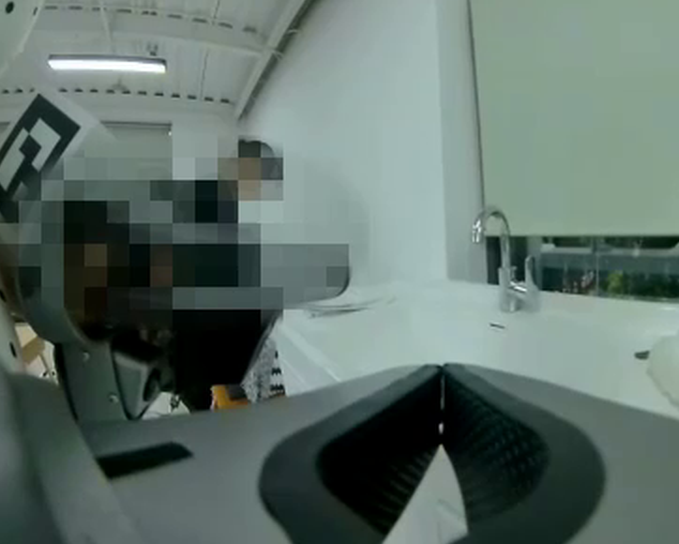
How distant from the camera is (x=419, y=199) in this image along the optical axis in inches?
36.17

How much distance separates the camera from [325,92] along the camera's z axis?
4.692 feet

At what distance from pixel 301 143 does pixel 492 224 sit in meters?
1.380

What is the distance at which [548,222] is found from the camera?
674mm

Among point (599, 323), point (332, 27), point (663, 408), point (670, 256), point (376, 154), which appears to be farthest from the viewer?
point (332, 27)

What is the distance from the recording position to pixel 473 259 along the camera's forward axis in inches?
36.09

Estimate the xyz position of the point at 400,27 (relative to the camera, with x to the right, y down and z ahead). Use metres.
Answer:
(0.168, -0.962, 0.855)

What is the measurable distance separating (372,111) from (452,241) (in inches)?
26.14

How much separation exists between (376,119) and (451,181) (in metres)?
0.468

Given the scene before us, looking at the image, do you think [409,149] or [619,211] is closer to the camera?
[619,211]

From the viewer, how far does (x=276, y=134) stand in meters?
2.199

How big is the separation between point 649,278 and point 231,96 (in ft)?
13.381

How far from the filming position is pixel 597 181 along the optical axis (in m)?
0.514

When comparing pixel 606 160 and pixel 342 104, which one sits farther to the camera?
pixel 342 104

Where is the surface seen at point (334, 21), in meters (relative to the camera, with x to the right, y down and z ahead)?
(-0.143, -1.408, 1.297)

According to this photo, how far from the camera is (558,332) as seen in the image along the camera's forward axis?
0.457 metres

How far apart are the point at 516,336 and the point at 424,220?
0.521m

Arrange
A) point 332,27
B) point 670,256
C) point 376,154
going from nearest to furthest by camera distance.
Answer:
point 670,256
point 376,154
point 332,27

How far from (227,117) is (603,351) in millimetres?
3933

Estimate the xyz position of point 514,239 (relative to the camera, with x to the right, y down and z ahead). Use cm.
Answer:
(56.7, -9.3, 80.0)

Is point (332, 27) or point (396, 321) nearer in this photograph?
point (396, 321)

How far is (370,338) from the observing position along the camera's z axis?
647 mm

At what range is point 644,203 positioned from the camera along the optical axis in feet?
1.360
